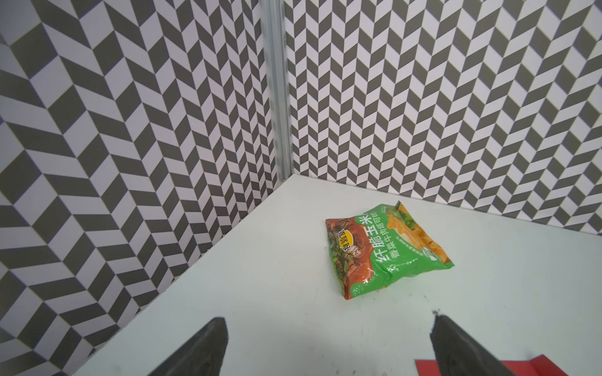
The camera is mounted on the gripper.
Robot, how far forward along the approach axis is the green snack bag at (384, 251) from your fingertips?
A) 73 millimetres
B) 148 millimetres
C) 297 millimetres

B

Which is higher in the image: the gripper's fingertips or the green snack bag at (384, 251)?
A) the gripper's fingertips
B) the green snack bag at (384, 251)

B

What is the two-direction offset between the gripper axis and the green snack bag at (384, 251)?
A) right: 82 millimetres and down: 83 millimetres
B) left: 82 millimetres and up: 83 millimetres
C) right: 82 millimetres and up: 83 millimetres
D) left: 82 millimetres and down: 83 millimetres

A

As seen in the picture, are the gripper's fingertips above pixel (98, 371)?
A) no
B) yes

B

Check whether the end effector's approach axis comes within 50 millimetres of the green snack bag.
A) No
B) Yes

A

